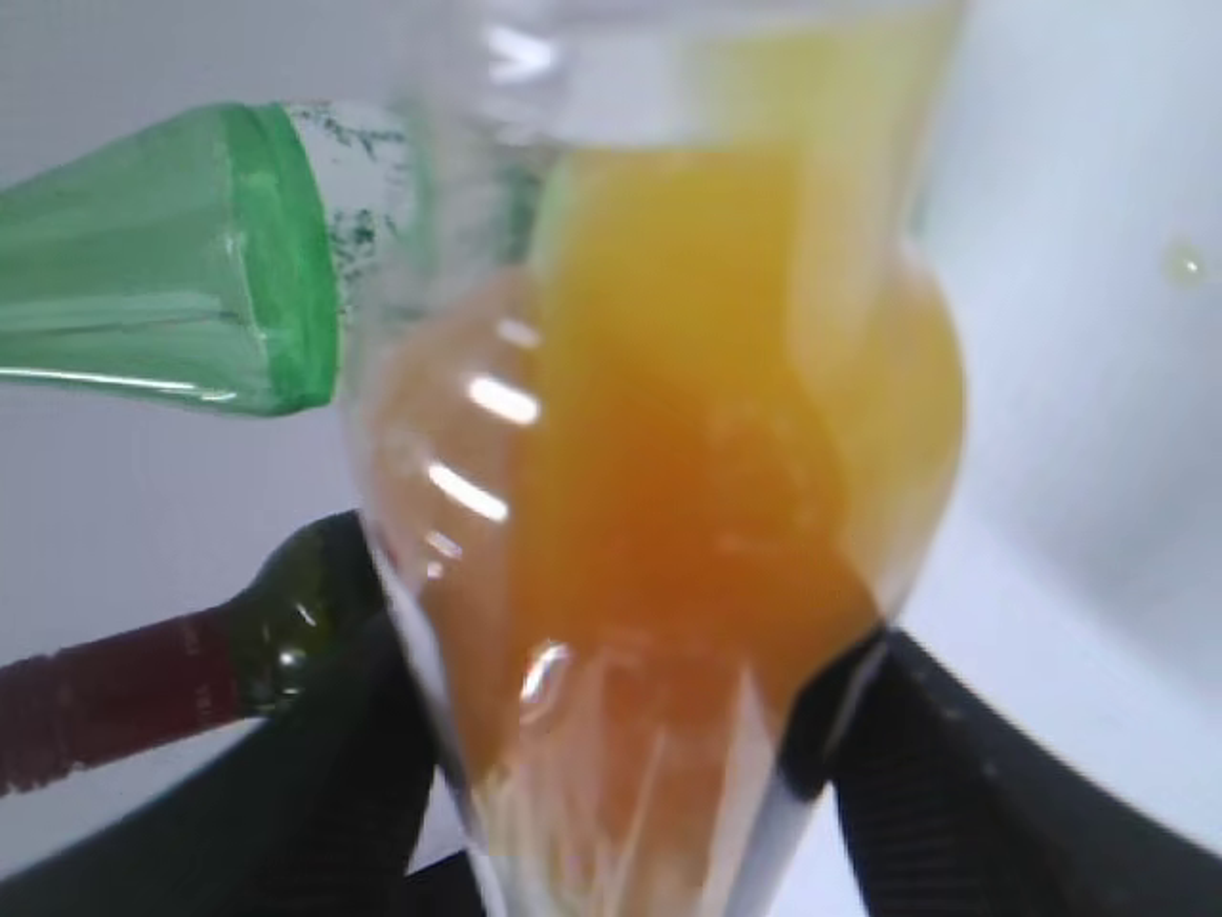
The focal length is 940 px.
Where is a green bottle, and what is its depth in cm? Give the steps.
Pixel: (184, 266)
Endpoints: (207, 107), (207, 407)
Apparent span = 407 - 107 = 300 px
Real span ~ 5.4 cm
Depth = focal length * real span / apparent span = 940 * 5.4 / 300 = 16.9 cm
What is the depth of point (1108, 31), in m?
0.191
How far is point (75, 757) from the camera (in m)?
0.211
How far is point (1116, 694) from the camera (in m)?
0.217
